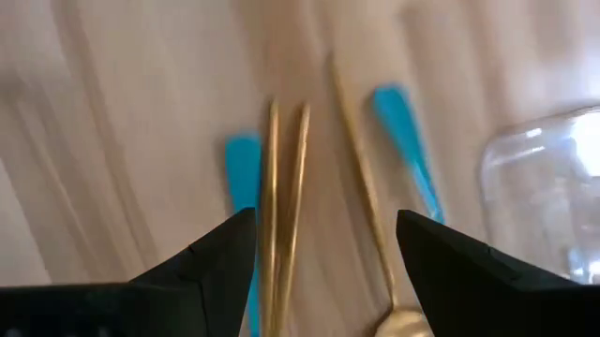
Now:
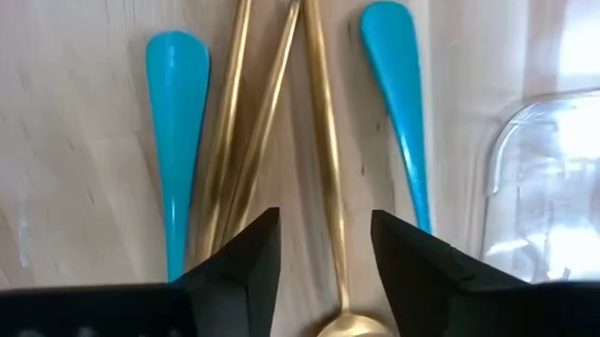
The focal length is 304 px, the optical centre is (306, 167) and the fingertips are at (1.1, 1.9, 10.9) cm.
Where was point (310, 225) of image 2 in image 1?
[361, 247]
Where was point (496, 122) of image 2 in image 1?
[476, 151]
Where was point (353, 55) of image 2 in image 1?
[371, 121]
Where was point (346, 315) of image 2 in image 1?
[397, 311]
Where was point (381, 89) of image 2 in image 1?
[391, 137]
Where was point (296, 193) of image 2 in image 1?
[349, 228]
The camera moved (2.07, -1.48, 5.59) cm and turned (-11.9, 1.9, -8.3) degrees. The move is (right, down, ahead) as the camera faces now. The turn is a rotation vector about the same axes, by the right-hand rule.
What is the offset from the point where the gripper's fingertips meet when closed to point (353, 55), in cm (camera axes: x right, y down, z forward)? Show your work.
Match in image 1: (371, 121)
Lens distortion: small
Corrected for the turn = (371, 121) rotated by (11.9, -1.9, 8.3) degrees = (375, 64)
Parallax in x = 375 - 353 = 22 px
Pixels from centre = 375 - 306 = 69 px
Depth = (focal length × move right - pixels from centre × move ahead) / parallax = (304 × 2.07 - 69 × 5.59) / 22 = (629.28 - 385.71) / 22 = 243.57 / 22 = 11.1 cm
Right of the camera = (x - centre x) × depth / focal length = (353 - 306) × 11.1 / 304 = 1.7 cm
Down from the camera = (y - centre y) × depth / focal length = (55 - 167) × 11.1 / 304 = -4.1 cm
From the fingertips = (right, down, depth) - fingertips = (1.7, -4.1, 11.1) - (1.1, 1.9, 10.9) = (0.6, -6.0, 0.2) cm
Between the fingers? no
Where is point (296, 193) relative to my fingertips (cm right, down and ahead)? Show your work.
Match in image 1: (349, 228)
Lens distortion: small
Corrected for the turn = (349, 228) rotated by (11.9, -1.9, 8.3) degrees = (333, 169)
Parallax in x = 333 - 296 = 37 px
Pixels from centre = 333 - 306 = 27 px
Depth = (focal length × move right - pixels from centre × move ahead) / parallax = (304 × 2.07 - 27 × 5.59) / 37 = (629.28 - 150.93) / 37 = 478.35 / 37 = 12.9 cm
Right of the camera = (x - centre x) × depth / focal length = (296 - 306) × 12.9 / 304 = -0.4 cm
Down from the camera = (y - centre y) × depth / focal length = (193 - 167) × 12.9 / 304 = 1.1 cm
From the fingertips = (right, down, depth) - fingertips = (-0.4, 1.1, 12.9) - (1.1, 1.9, 10.9) = (-1.5, -0.8, 2.0) cm
Between the fingers? no
